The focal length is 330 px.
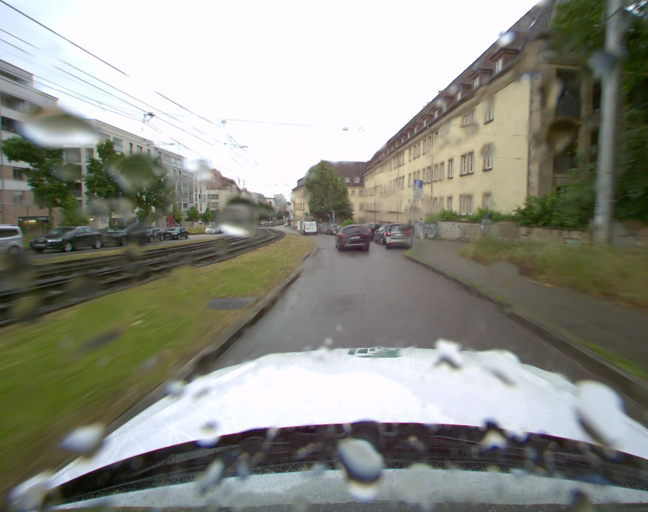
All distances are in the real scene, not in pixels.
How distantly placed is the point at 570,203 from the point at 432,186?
2640 centimetres

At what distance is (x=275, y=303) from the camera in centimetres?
672

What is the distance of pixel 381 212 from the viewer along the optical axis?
6919 centimetres

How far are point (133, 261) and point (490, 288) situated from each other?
1426cm

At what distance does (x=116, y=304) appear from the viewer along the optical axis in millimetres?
6418

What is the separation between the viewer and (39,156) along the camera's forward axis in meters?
25.0

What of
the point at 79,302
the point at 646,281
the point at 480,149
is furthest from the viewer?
the point at 480,149

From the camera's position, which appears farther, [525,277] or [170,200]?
[170,200]

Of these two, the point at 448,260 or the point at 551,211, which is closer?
the point at 448,260

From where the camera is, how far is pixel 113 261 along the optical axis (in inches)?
642

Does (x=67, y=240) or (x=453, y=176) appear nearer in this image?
(x=67, y=240)

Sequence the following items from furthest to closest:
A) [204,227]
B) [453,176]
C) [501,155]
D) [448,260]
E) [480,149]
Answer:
[204,227], [453,176], [480,149], [501,155], [448,260]

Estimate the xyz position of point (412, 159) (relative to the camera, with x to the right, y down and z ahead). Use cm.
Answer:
(1303, -1389, 4529)

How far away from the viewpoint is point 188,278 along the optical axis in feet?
29.1

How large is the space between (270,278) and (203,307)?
9.39 ft

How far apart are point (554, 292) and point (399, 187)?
49.2 metres

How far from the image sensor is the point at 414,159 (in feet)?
145

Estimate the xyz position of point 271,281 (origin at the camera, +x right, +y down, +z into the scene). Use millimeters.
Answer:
(-1196, 576, 8358)

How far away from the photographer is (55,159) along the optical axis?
25933 millimetres

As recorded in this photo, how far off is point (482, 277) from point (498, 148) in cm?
2022

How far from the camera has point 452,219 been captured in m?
22.7

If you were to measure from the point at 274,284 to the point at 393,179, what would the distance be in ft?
176

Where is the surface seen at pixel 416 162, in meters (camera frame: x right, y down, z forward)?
(13.10, -12.92, 43.32)
